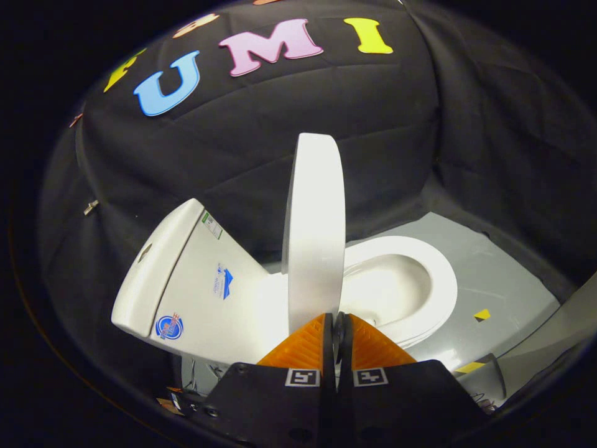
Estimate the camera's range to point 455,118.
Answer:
590 mm
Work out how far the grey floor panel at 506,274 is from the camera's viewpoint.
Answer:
483 mm
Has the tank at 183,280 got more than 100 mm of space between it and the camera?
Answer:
Yes
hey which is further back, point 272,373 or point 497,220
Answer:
Point 497,220
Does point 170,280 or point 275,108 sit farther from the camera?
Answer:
Point 275,108
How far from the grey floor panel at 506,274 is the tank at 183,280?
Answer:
1063 mm
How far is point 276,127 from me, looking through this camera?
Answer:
674 mm
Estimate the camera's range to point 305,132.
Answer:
696 mm
